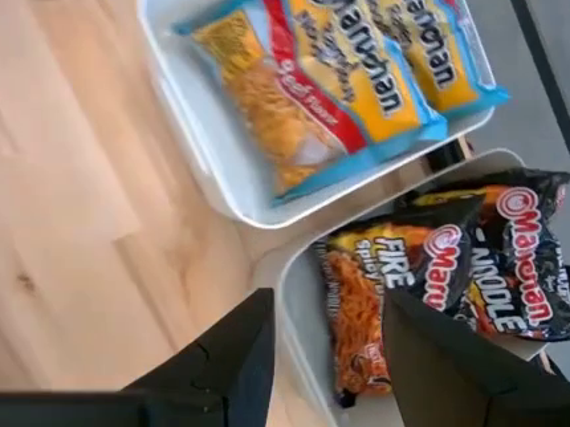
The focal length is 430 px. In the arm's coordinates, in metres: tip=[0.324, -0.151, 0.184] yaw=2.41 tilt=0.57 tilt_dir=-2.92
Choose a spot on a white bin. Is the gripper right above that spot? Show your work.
White bin: pixel (229, 166)
Going straight down, the gripper lands at: (206, 288)
Gap right in the picture ≈ 0.012 m
Gap up in the picture ≈ 0.084 m
Picture right, in the arm's axes = (cos(yaw), sin(yaw)) = (cos(2.41), sin(2.41)) = (-0.744, 0.668)
Picture up, in the arm's axes = (-sin(yaw), cos(yaw)) = (-0.668, -0.744)
Move = gap right · picture right + gap up · picture up = 0.012 · (-0.744, 0.668) + 0.084 · (-0.668, -0.744) = (-0.065, -0.054) m
Goal = tip + move = (0.324, -0.151) + (-0.065, -0.054) = (0.259, -0.205) m
Length of the move = √((-0.065)² + (-0.054)²) = 0.085 m
Lined up (within 0.02 m)? 0.085 ≥ 0.02, so no
